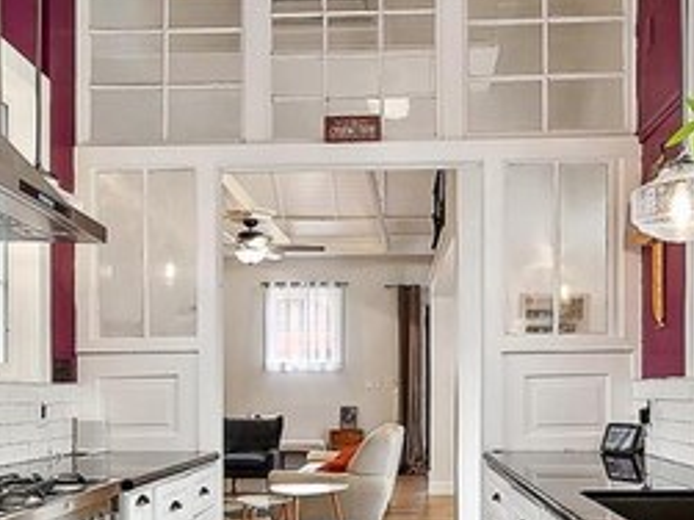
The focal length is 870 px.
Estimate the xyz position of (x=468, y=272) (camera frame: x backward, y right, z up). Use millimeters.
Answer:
(-3880, 545, -65)

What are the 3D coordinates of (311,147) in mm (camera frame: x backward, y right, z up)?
(-3895, -148, 466)

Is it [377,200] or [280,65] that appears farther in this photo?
[377,200]

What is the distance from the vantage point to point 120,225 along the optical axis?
12.9ft

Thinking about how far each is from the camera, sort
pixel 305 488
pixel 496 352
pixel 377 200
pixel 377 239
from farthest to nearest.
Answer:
1. pixel 377 239
2. pixel 377 200
3. pixel 305 488
4. pixel 496 352

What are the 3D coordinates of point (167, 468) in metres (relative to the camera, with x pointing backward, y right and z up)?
(-2.86, -0.60, -0.70)

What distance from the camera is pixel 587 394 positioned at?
3.67 meters

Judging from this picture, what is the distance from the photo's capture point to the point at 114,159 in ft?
13.0

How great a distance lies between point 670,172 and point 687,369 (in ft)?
3.39

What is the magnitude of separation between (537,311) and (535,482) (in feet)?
5.18

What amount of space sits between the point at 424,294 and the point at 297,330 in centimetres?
168

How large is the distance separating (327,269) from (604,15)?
24.5ft

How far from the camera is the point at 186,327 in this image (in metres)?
3.83

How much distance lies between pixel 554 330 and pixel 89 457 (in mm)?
1983

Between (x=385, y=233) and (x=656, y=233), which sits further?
(x=385, y=233)

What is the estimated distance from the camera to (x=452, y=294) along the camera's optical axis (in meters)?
8.74

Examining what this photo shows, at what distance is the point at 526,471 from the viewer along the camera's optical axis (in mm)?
2609

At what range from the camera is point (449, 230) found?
6607 mm

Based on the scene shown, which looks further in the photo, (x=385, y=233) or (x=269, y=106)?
(x=385, y=233)

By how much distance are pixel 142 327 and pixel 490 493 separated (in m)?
1.68

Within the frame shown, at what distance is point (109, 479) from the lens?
2444mm

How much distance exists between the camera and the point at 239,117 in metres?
3.98

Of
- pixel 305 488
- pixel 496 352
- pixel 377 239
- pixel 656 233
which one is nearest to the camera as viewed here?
pixel 656 233
